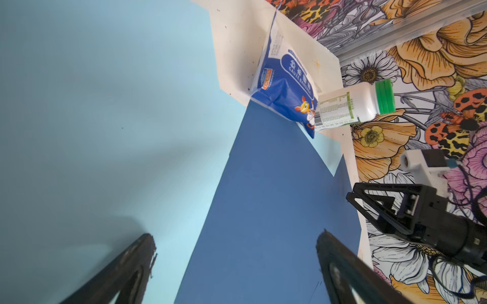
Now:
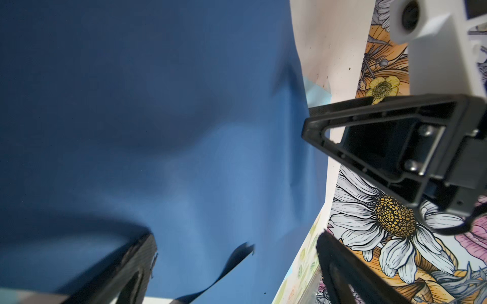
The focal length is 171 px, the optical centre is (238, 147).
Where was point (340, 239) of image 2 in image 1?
[393, 274]
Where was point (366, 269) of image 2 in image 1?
on the gripper
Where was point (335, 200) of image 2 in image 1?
[371, 234]
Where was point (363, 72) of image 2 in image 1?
[351, 126]
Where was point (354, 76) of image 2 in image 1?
[347, 135]
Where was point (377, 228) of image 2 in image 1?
[421, 253]
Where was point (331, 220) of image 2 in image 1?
[376, 256]
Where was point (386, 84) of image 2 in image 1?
[372, 132]
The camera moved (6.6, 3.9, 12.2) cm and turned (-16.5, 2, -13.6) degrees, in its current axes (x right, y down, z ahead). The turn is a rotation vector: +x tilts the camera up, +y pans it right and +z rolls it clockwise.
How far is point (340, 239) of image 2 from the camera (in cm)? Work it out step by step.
Match in image 1: (393, 274)
Lens distortion: small, but non-square pixels can throw off triangulation
Estimated depth ~ 53.8 cm
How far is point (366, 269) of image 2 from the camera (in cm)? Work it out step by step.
Match in image 1: it moves with the camera, so can't triangulate
Estimated depth ~ 6.8 cm
